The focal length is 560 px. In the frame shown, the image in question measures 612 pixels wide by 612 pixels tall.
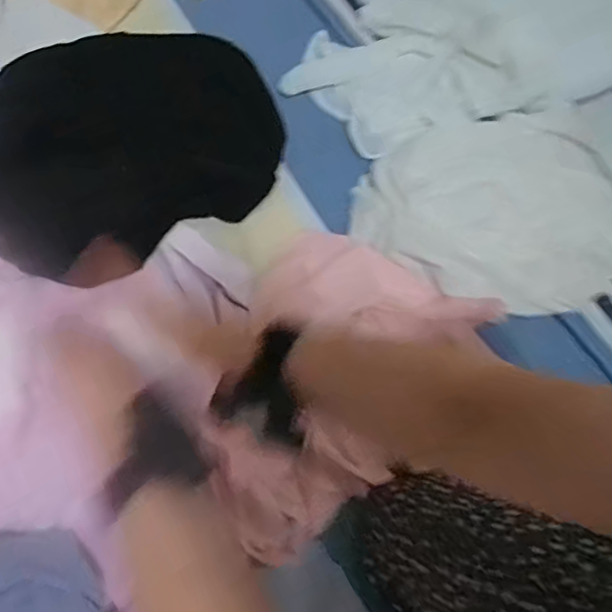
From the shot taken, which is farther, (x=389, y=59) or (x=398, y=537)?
(x=389, y=59)

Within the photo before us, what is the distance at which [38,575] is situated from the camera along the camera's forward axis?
0.548 m

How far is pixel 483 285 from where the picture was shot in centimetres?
77.5

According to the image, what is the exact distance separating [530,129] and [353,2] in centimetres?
36.1

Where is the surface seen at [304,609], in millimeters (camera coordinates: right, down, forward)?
(-14, 338, 703)

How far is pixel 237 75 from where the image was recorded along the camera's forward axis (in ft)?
2.551

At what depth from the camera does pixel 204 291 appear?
71.2 centimetres

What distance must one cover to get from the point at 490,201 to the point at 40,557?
69.8cm

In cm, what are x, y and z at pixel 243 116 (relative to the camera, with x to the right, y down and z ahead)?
(-9.6, -28.2, 77.6)

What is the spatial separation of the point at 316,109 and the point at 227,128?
153 millimetres

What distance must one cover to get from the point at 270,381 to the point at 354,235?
15.65 inches

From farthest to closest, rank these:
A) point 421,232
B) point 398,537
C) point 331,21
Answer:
1. point 331,21
2. point 421,232
3. point 398,537

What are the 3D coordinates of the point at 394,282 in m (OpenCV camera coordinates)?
(0.106, -0.040, 0.765)

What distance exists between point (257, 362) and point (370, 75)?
0.574 m

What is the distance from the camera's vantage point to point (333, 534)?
0.756 metres

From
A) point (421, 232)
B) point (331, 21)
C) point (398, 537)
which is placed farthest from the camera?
point (331, 21)

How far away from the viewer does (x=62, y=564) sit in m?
0.565

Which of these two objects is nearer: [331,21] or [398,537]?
[398,537]

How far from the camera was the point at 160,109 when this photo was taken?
2.491 ft

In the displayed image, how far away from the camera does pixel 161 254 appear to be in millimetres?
710

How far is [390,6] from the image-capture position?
3.062 feet

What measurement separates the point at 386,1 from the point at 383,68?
8.18 inches

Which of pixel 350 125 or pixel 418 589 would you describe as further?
pixel 350 125
